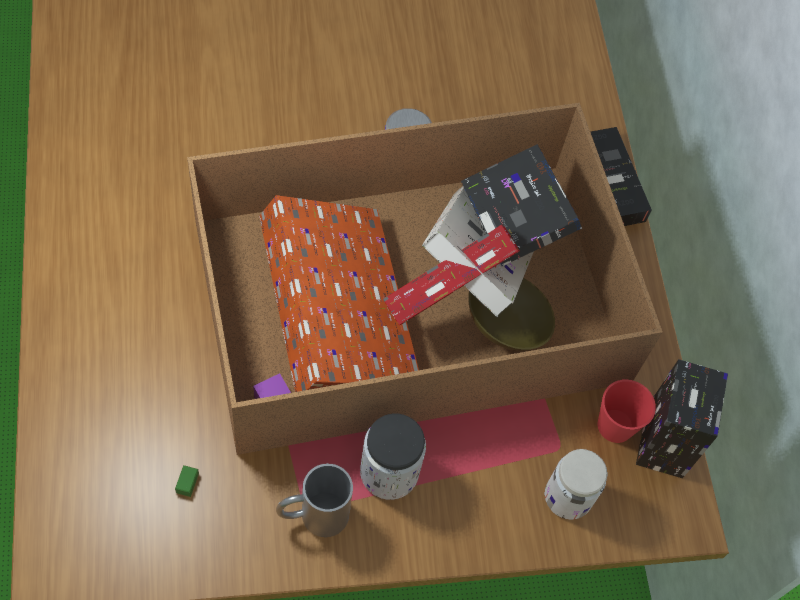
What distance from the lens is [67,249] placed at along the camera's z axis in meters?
1.864

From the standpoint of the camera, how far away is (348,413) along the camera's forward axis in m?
1.688

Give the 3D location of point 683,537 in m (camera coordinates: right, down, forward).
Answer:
(0.402, 0.337, 1.726)

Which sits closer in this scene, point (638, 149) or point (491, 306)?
point (491, 306)

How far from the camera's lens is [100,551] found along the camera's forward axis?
164.9cm

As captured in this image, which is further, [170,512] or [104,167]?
[104,167]

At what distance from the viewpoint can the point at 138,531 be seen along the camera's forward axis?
1.667 m

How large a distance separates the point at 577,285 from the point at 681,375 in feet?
0.963

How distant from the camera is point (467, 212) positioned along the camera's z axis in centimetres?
180.0

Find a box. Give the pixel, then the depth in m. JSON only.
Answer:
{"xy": [334, 292], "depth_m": 1.746}

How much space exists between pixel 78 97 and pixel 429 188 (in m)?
0.597

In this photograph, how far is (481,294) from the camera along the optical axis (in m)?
1.715

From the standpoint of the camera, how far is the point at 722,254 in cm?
208.0

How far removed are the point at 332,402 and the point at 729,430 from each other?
2.646 ft

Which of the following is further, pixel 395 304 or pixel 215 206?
pixel 215 206

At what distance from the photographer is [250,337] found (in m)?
1.816

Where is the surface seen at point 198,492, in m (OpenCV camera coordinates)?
(-0.282, 0.269, 1.699)

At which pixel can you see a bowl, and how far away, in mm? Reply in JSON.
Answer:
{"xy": [517, 320], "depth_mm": 1845}

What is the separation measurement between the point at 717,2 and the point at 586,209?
455 mm
